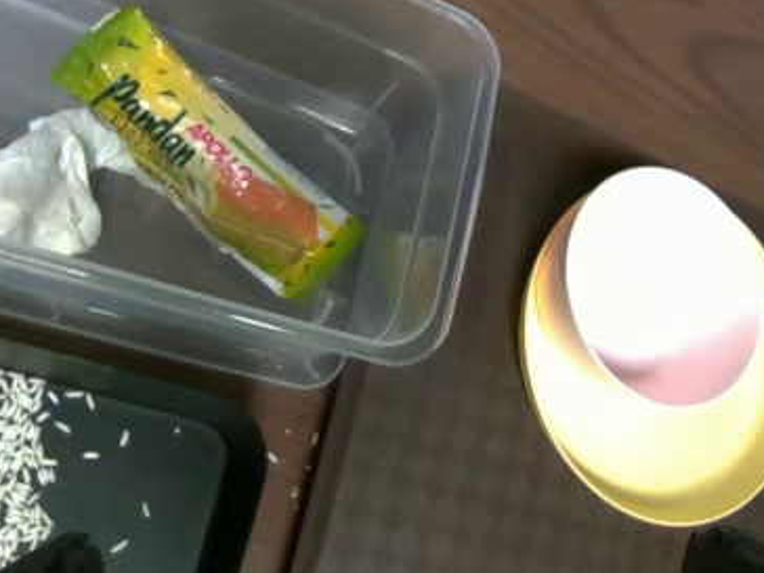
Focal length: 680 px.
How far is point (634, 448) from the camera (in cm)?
36.6
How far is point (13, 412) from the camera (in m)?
0.27
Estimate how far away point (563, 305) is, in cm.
31.2
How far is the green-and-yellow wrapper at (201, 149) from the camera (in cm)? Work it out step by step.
Physical size ≈ 13.3 cm
Edges: (85, 38), (329, 271)
Apparent size = √((329 - 85)² + (271 - 38)²) = 337 px
Distance from the camera = focal length · physical size / apparent size = 680 · 13.3 / 337 = 26.8 cm
